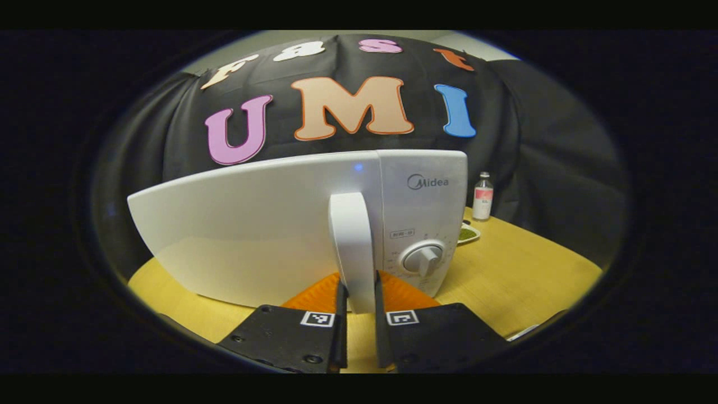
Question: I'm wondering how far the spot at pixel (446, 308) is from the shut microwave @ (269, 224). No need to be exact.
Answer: It comes to 128 mm.

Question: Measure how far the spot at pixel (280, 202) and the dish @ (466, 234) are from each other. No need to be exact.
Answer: 432 mm

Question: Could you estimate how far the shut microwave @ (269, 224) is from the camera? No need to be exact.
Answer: 118 mm.

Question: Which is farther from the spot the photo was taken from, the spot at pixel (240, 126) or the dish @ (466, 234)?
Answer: The more distant is the spot at pixel (240, 126).

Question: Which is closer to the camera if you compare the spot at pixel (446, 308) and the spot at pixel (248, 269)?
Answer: That would be the spot at pixel (446, 308).

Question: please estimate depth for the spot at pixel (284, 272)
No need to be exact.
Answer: Roughly 137 mm.

